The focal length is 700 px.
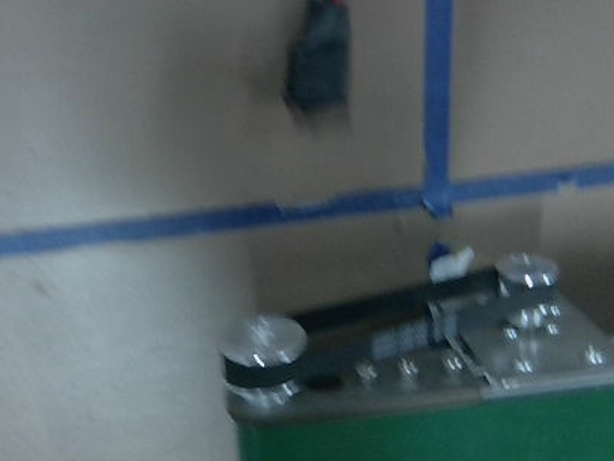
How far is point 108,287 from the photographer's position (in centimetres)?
27.2

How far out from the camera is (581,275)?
30.4 cm

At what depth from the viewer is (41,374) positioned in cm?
28.2

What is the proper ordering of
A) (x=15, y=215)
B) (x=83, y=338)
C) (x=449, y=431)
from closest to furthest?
(x=449, y=431)
(x=15, y=215)
(x=83, y=338)

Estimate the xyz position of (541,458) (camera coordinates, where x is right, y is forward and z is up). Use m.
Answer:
(0.079, 0.241, -0.078)

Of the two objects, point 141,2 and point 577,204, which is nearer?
point 141,2

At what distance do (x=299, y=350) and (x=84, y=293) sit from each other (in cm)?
10.2

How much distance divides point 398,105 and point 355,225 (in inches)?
1.93

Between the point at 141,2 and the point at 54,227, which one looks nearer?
the point at 141,2

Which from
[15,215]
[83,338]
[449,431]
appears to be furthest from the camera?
[83,338]

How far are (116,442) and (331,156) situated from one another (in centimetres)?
15.7

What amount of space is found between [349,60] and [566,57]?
82 millimetres

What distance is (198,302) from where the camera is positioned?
0.28m

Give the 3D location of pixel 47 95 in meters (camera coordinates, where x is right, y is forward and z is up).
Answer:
(-0.092, 0.242, 0.048)

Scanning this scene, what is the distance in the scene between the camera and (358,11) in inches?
9.83

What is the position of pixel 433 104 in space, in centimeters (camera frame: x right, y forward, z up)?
(4.7, 26.6, 4.7)

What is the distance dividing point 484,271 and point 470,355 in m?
0.04

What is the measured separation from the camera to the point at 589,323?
0.27 m

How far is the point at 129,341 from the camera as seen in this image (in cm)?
28.3

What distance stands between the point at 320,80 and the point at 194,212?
69 mm

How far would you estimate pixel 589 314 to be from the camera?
12.29 inches

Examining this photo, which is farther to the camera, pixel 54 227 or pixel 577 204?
pixel 577 204

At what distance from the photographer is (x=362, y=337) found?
0.796 ft
